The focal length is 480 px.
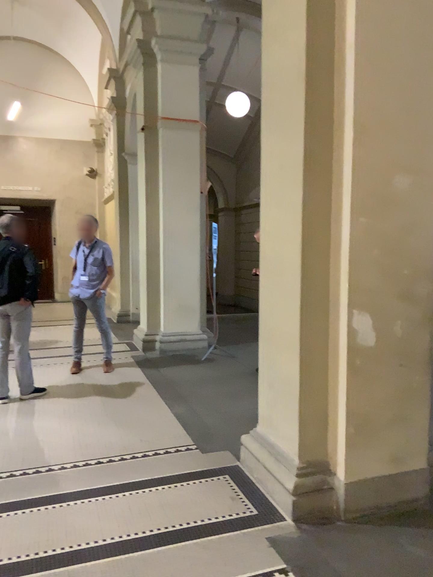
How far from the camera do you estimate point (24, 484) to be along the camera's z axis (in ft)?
9.77

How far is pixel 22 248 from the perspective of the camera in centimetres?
463

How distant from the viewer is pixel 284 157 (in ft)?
9.02

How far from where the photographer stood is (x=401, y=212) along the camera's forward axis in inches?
102

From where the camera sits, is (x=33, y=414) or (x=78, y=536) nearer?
(x=78, y=536)

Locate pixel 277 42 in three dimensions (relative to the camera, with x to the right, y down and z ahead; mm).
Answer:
(336, -1368, 2693)

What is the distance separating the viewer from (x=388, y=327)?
264 centimetres

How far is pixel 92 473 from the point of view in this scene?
124 inches

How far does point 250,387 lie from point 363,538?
251cm

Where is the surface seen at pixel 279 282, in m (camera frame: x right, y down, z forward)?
(0.37, -0.03, 2.87)

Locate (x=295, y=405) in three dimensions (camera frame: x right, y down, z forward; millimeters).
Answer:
(449, 684, 2764)

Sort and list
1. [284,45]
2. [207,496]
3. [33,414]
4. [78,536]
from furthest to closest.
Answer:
1. [33,414]
2. [207,496]
3. [284,45]
4. [78,536]

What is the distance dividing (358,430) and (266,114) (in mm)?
1858

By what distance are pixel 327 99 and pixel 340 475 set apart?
205 cm

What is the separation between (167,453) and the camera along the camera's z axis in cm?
346

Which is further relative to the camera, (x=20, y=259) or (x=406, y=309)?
(x=20, y=259)

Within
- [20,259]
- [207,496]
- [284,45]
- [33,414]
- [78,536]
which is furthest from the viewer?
[20,259]

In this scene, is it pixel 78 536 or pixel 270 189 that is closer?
pixel 78 536

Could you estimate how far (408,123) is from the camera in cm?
257

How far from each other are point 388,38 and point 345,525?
259 centimetres

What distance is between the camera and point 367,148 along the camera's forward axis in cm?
254

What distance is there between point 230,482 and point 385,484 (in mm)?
933

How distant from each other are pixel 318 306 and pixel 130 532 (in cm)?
155
